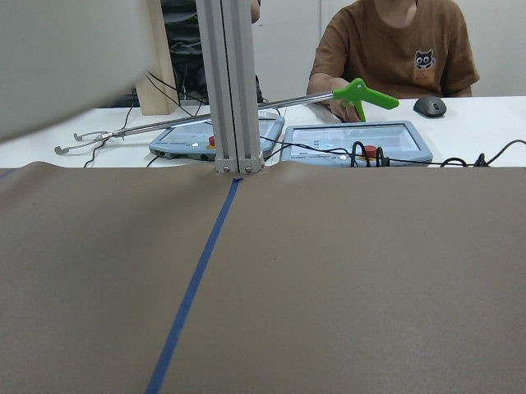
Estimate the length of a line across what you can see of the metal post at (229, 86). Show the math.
Physical size ≈ 6.3 cm
Edge pixels: (207, 88), (255, 84)
Size in the image = sqrt((255 - 207)^2 + (88 - 84)^2) = 48 px
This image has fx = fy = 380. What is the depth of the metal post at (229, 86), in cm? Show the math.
Depth = focal length * physical size / size in the image = 380 * 6.3 / 48 = 49.9 cm
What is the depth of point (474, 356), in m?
0.280
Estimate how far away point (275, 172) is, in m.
0.560
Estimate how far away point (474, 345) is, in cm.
28.8
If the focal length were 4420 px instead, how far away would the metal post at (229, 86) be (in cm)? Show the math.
Depth = focal length * physical size / size in the image = 4420 * 6.3 / 48 = 580.1 cm
